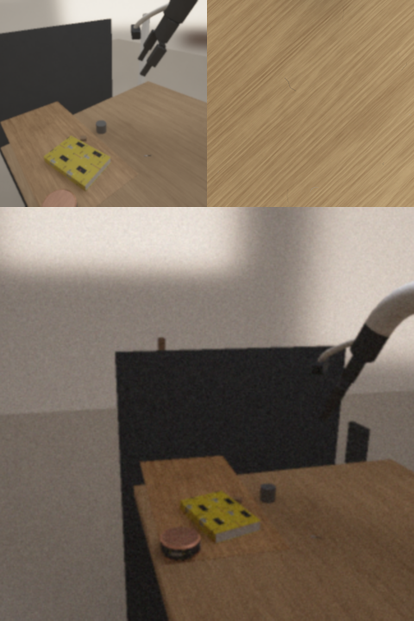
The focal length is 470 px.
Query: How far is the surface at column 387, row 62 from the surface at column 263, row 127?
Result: ~10.4 cm
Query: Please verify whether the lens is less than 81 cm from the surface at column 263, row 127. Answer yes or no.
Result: yes
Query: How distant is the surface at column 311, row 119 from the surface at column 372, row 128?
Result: ~4.6 cm
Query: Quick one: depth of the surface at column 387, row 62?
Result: ~35.7 cm
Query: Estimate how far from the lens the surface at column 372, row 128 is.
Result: ~35.5 cm
